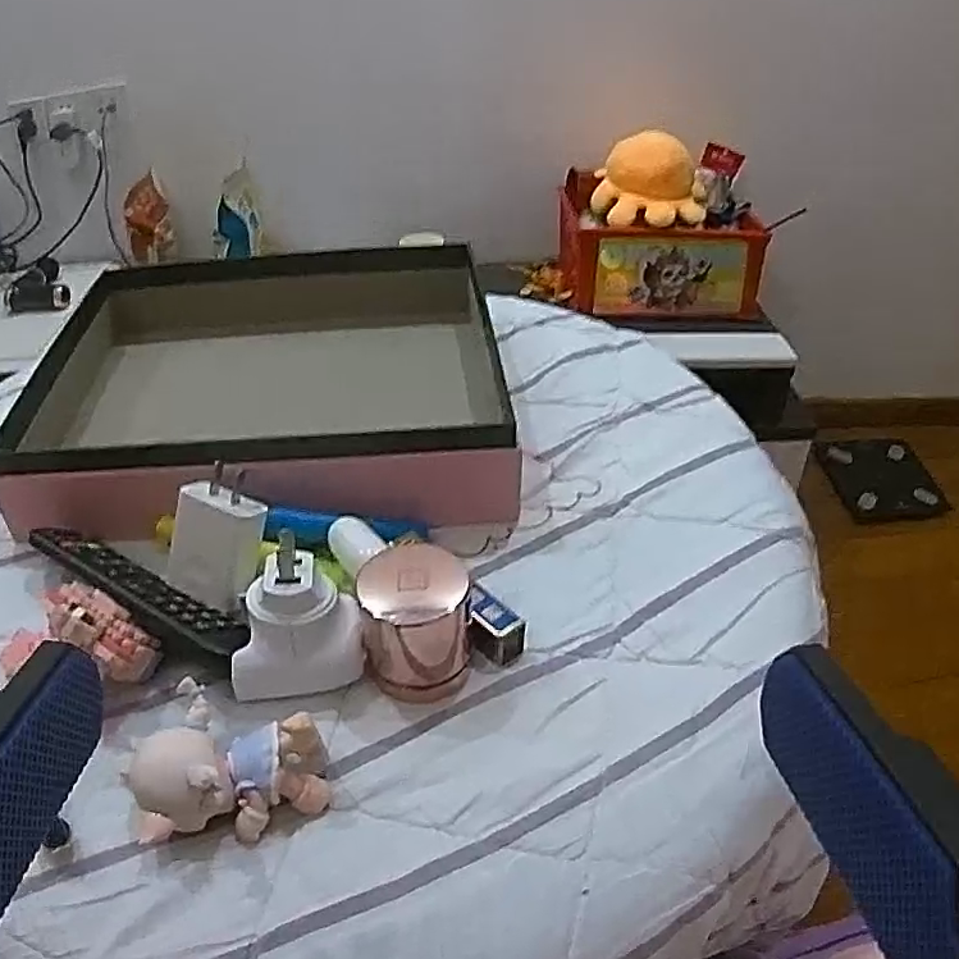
To keep a napkin apart from the black remote, which side of the photo, right or left, should it be placed on? right
If the black remote and the copper cup traded places in a tray, with the black remote moving to where the copper cup is, which way in the image would the black remote move, left or right? right
